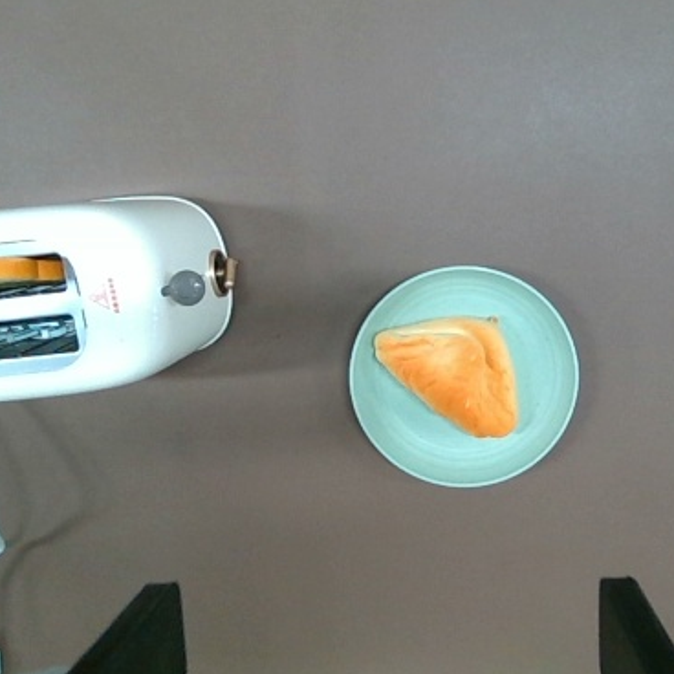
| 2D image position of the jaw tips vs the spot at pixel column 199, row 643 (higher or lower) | higher |
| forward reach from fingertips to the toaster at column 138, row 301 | 322 mm |
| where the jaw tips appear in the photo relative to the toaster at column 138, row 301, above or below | below |
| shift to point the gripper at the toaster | left: 196 mm and up: 32 mm |
